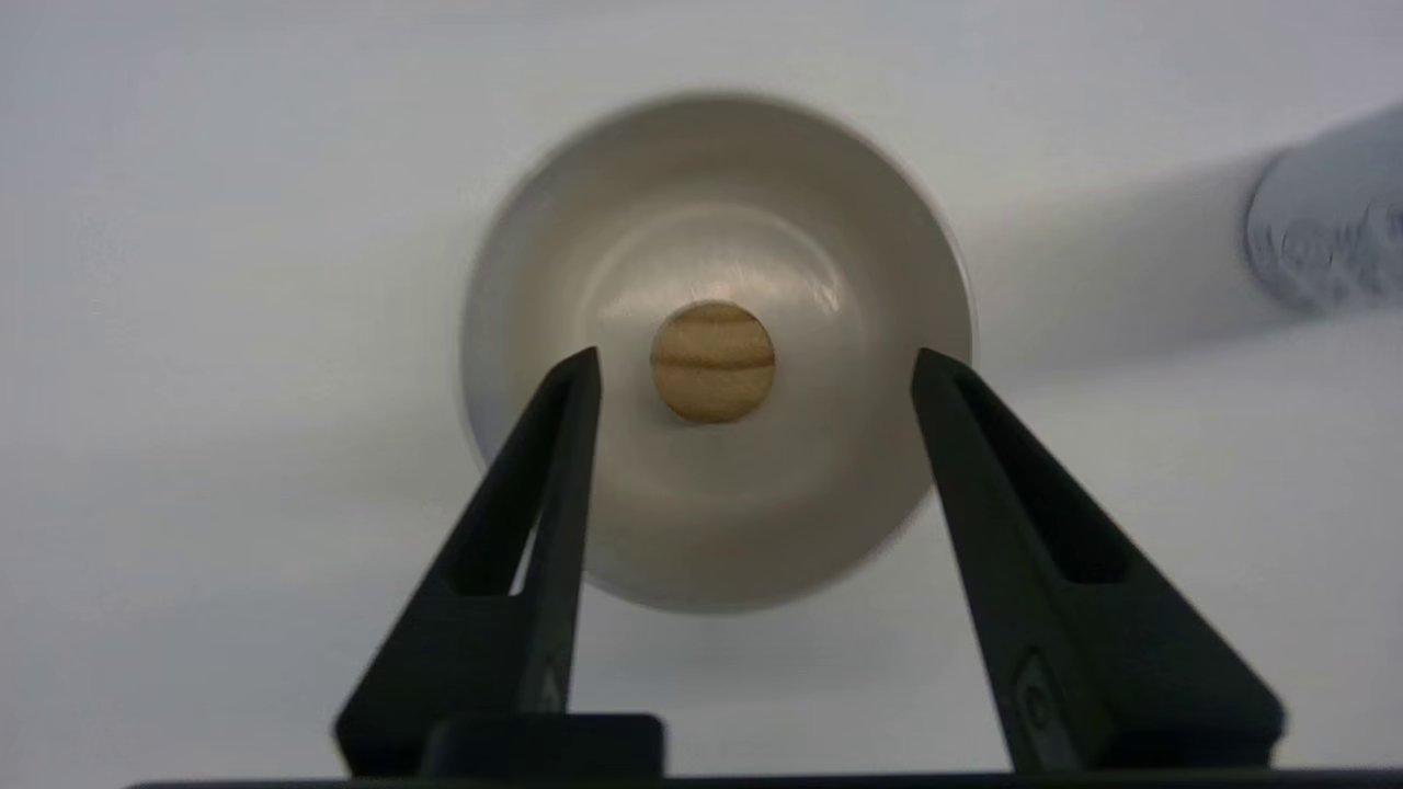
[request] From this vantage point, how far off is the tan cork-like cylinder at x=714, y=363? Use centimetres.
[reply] 20.4
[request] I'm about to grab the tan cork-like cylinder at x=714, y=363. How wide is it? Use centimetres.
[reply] 3.6
